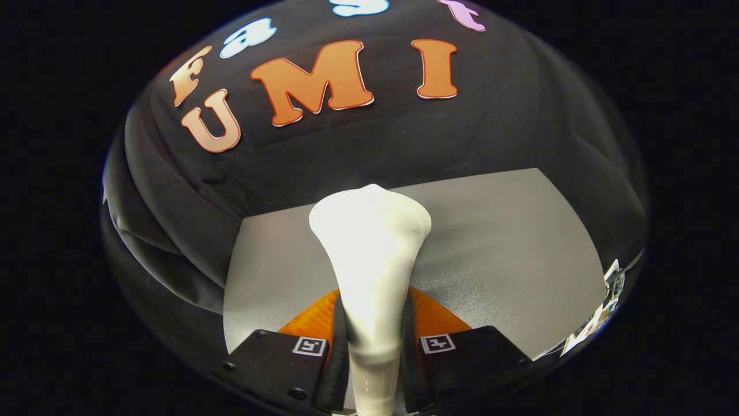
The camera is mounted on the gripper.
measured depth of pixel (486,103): 25.1 in
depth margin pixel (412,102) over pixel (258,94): 6.8 in
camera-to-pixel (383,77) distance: 20.9 in
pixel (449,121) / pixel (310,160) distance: 26.9 in
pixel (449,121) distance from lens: 28.4 in
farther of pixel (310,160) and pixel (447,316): pixel (310,160)
